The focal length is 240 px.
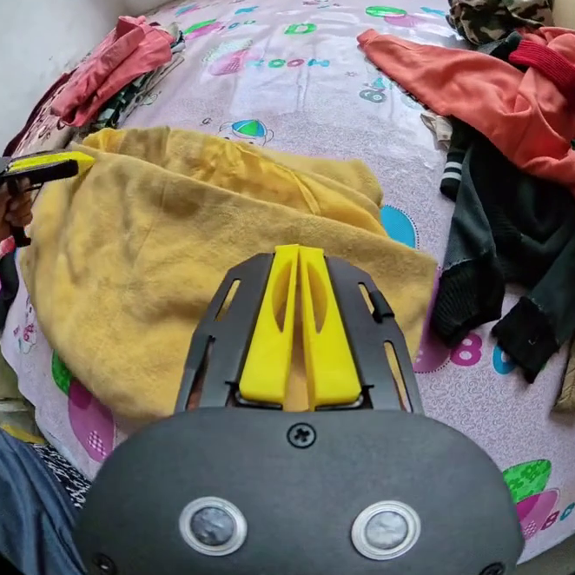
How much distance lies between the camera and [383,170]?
0.367 meters

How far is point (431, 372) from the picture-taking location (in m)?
0.301

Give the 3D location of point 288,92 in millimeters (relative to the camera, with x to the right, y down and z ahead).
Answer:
(0, -449, 447)

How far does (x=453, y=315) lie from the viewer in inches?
10.98

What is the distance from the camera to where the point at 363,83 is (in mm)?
416

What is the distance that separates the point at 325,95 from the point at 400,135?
199 millimetres

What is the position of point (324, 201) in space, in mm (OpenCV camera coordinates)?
(41, -93, 254)

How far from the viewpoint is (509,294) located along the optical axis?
0.946ft

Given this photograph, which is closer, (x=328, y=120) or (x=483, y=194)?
(x=483, y=194)

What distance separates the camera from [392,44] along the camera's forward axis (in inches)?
15.07

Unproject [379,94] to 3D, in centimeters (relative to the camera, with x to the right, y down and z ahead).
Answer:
(20.5, -41.9, 40.2)

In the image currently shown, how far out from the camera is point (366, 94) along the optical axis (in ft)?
1.336

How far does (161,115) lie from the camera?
519 mm

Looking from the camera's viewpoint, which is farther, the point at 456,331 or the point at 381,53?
the point at 381,53

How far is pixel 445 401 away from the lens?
11.36 inches

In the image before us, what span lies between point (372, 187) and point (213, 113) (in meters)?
0.460

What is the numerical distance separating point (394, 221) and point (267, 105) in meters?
0.389

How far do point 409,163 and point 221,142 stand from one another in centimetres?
32.2

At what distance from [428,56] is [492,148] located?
33.1 centimetres

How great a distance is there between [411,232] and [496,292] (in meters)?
0.157

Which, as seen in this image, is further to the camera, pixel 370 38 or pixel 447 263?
pixel 370 38
